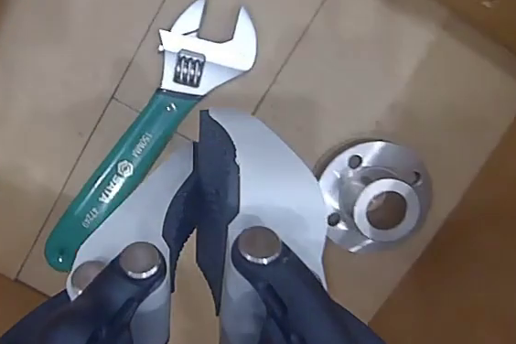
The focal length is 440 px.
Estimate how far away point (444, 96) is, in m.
0.198
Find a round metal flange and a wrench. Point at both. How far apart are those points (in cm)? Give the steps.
Round metal flange: at (378, 189), depth ~ 19.4 cm
Wrench: at (198, 65), depth ~ 19.4 cm
Difference in the image plane ~ 9.7 cm
Depth difference = 19.4 - 19.4 = 0.0 cm
Straight-line distance = sqrt(difference in the image plane**2 + depth difference**2) = sqrt(9.7**2 + 0.0**2) = 9.7 cm
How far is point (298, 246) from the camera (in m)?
0.093
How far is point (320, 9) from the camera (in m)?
0.191
